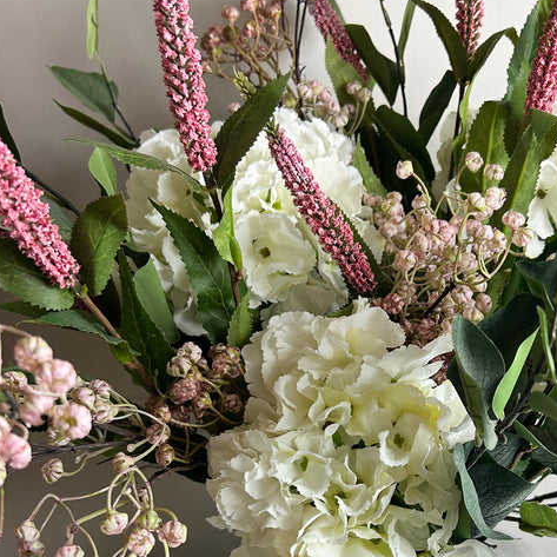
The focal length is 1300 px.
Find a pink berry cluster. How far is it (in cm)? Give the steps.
Location: (445, 251)
Edge pixels: (408, 339), (490, 165)
Apparent span = sqrt((490 - 408)^2 + (339 - 165)^2) = 192 px
Real span ≈ 11.3 cm
Distance = focal length * real span / apparent span = 1300 * 11.3 / 192 = 76.5 cm
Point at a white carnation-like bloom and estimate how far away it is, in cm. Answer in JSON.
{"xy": [346, 472], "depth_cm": 75.7}
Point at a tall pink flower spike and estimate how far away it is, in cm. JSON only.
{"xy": [179, 32], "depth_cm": 67.5}
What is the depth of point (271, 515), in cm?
75.5
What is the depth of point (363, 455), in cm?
76.7
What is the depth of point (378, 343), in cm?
76.3
